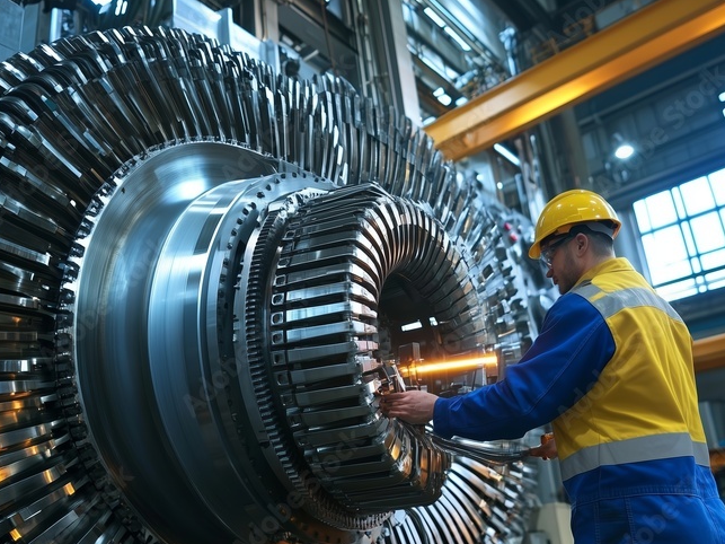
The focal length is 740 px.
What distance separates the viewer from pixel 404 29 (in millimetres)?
4414

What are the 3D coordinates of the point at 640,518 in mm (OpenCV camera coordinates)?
(579, 513, 1537)

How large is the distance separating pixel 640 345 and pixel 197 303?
0.97 meters

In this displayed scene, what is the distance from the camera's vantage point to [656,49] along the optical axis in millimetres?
5289

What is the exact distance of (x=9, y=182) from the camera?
1.43 metres

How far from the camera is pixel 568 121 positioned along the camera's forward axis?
7.17 metres

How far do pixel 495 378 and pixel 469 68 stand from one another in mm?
5354

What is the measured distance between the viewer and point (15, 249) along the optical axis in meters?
1.40

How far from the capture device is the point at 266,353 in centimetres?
151

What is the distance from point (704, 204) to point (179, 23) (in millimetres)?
13579

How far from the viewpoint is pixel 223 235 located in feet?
5.40

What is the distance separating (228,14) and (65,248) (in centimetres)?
141

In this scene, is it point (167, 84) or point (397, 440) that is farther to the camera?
point (167, 84)

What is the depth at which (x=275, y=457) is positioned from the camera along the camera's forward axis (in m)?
1.51

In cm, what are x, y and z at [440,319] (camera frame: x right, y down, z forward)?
(21, 13, 201)

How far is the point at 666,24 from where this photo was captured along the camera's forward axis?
5.09 meters

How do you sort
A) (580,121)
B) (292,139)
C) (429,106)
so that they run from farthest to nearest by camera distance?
(580,121) > (429,106) > (292,139)

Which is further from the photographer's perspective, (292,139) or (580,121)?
(580,121)

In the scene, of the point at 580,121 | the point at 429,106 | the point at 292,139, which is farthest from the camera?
the point at 580,121

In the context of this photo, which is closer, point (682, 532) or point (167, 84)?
point (682, 532)

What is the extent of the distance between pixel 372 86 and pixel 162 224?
2.62 m

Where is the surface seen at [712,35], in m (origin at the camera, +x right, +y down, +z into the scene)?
(2.41, -1.63, 5.18)

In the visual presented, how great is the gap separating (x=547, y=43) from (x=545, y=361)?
20.5ft
